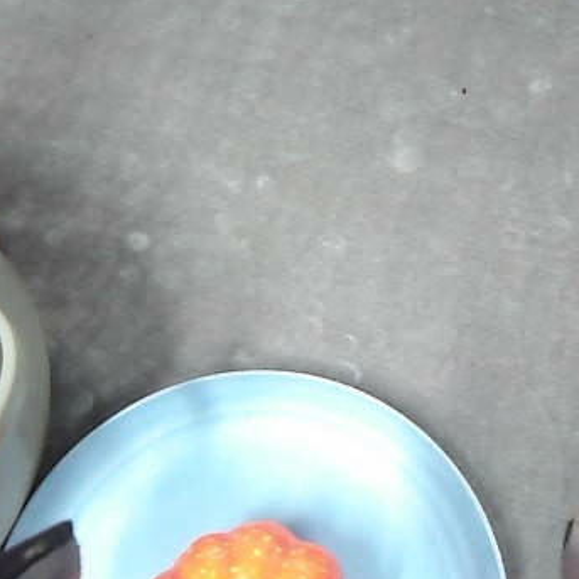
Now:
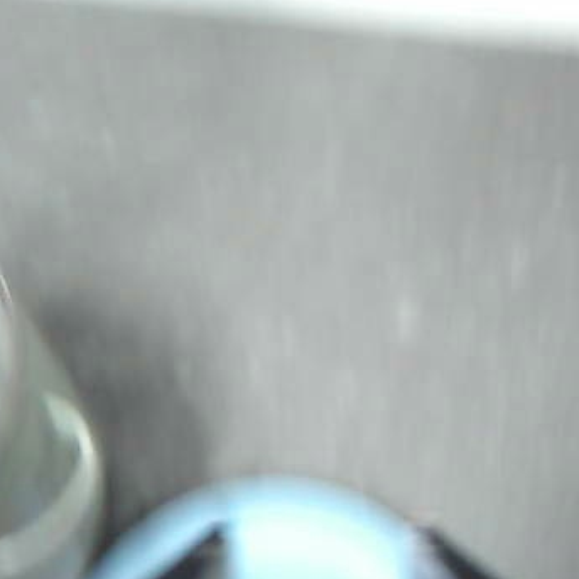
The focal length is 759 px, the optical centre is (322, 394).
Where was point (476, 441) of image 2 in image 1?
[490, 313]
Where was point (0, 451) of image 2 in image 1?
out of view
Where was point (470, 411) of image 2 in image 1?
[482, 277]
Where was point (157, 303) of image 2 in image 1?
[103, 160]
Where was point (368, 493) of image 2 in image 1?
[365, 381]
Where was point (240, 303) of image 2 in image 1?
[202, 156]
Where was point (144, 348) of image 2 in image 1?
[90, 217]
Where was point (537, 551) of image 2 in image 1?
[564, 439]
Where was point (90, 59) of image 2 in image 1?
out of view
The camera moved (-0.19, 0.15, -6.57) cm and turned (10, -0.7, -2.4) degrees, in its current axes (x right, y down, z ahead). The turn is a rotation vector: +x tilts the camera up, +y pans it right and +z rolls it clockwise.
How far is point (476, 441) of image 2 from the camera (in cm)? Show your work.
In image 1: (490, 313)
Lens distortion: small
Corrected for the turn = (490, 313) rotated by (-10, 0.7, 2.4) degrees = (500, 453)
Parallax in x = 500 - 476 = 24 px
Pixels from centre = 500 - 322 = 178 px
Depth = (focal length * move right - pixels from centre * move ahead) / parallax = (759 * (-0.19) - 178 * (-6.57)) / 24 = (-144.21 - (-1169.46)) / 24 = 1025.25 / 24 = 42.7 cm
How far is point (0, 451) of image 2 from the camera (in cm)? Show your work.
In image 1: out of view, so can't triangulate
Estimated depth: about 29.0 cm
